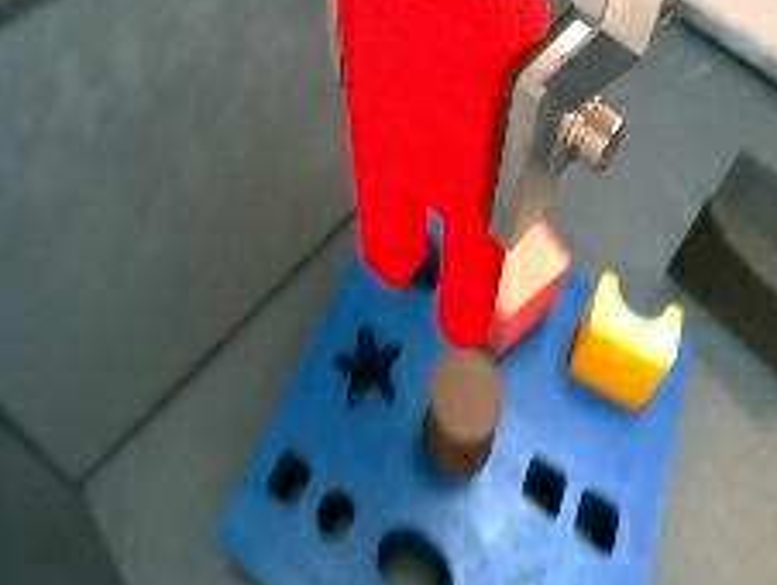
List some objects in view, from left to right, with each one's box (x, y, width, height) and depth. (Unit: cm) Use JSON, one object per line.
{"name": "brown cylinder", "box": [423, 351, 79, 127], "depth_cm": 29.2}
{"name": "yellow block", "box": [567, 272, 117, 138], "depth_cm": 31.5}

